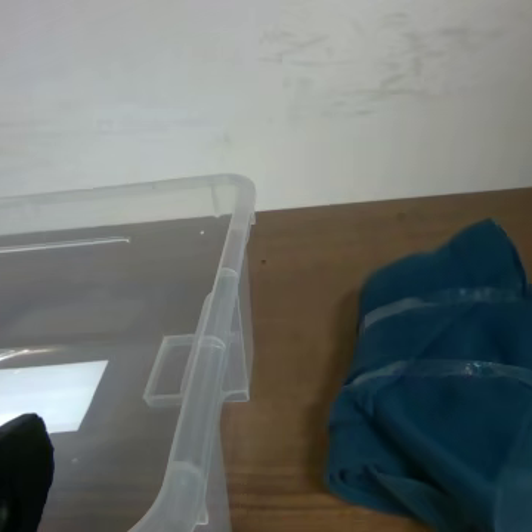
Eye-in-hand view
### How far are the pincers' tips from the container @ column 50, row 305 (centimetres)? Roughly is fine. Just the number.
35

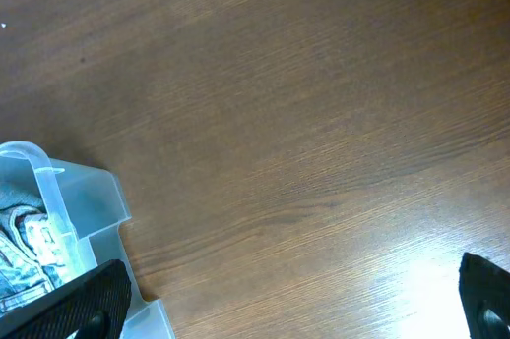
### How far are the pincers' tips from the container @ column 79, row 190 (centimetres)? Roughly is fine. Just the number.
28

